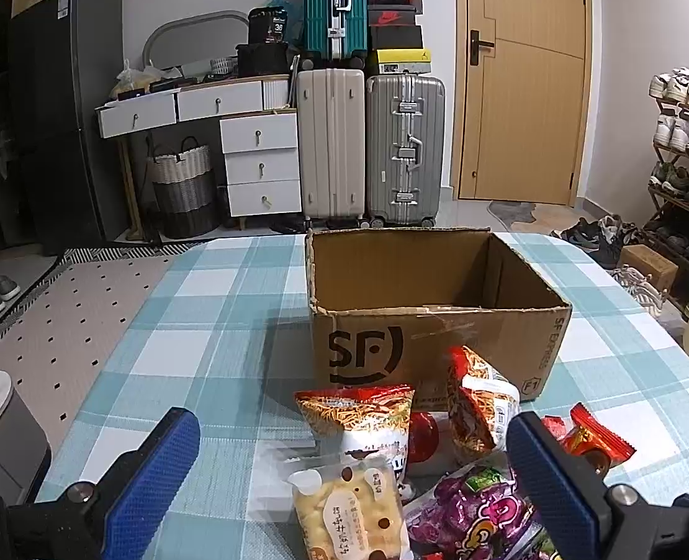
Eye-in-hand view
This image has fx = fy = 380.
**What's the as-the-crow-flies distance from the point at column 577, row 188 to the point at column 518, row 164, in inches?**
Around 20.0 inches.

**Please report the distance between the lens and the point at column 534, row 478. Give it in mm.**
Close to 81 millimeters.

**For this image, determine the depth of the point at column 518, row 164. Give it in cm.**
221.0 centimeters or so.

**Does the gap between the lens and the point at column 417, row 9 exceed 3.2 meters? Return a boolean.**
false

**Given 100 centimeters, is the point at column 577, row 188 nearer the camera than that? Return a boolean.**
false

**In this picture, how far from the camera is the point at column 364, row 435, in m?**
Somewhere near 0.227 meters.

